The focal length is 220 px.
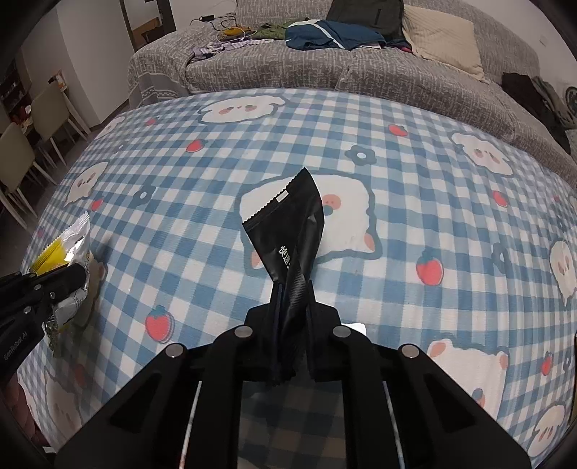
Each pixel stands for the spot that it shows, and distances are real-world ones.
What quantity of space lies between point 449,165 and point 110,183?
392 mm

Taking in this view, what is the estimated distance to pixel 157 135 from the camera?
24.2 centimetres

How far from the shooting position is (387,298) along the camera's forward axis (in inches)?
4.91

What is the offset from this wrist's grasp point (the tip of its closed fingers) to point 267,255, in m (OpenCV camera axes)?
(-0.018, -0.023, 0.010)

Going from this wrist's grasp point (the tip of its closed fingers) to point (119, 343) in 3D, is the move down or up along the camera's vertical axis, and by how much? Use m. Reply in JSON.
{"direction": "down", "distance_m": 0.045}

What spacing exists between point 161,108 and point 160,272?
32.4cm

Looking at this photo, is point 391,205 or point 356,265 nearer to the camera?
point 356,265

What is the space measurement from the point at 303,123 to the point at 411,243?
6.48 inches

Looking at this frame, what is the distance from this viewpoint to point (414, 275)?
0.130 metres

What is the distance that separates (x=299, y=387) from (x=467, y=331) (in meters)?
0.116

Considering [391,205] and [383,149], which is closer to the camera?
[391,205]

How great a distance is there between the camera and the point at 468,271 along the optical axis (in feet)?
0.416

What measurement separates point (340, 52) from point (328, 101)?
0.563 metres

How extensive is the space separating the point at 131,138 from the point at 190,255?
263 millimetres

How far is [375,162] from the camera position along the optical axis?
7.23 inches

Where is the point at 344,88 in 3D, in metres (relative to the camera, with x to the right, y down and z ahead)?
(0.155, -0.451, 0.567)

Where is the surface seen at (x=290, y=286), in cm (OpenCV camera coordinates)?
(-0.2, 2.4, 10.2)

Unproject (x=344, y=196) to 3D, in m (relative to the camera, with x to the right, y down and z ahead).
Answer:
(0.038, -0.029, 0.165)

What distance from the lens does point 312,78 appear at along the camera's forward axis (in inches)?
22.99

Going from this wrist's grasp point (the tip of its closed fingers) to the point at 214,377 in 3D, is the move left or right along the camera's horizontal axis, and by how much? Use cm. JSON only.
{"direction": "left", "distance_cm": 2.5}

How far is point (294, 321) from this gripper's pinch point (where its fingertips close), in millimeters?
33

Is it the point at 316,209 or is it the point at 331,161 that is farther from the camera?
the point at 331,161

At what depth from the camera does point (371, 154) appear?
18.9cm

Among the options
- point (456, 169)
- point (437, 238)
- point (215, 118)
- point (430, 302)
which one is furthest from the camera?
point (215, 118)

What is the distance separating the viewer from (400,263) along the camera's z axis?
0.135 metres

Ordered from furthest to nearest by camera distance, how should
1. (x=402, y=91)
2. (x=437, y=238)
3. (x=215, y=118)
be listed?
1. (x=402, y=91)
2. (x=215, y=118)
3. (x=437, y=238)

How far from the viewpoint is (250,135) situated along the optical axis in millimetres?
213
